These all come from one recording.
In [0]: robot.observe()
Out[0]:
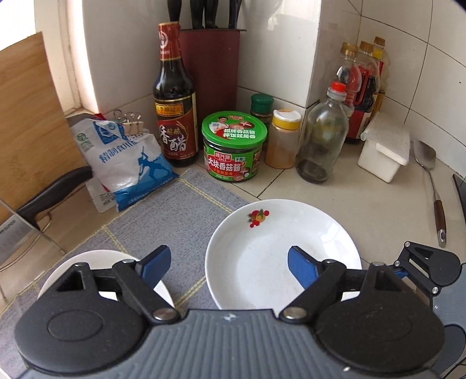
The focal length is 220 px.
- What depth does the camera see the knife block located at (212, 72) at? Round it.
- 34 cm
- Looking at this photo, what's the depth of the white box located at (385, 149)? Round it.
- 35 cm
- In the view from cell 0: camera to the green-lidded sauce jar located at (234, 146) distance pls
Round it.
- 31 cm
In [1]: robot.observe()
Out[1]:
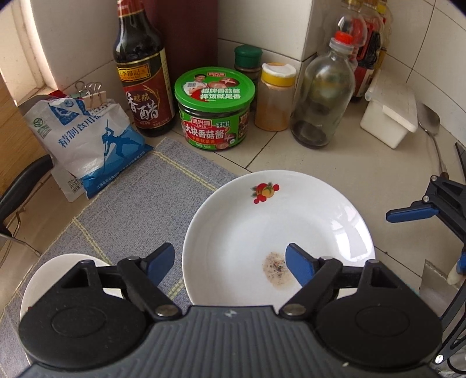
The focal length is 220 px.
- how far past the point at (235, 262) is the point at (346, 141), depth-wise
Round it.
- 11 cm
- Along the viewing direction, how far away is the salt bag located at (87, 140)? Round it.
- 23 cm
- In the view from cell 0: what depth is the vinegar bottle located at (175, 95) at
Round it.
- 30 cm
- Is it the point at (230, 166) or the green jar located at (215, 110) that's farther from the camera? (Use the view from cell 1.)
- the point at (230, 166)
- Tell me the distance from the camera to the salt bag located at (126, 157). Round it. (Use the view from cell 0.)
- 30 cm
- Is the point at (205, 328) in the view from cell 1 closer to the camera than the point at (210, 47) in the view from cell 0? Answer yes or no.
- yes
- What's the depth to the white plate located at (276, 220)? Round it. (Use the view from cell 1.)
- 23 cm
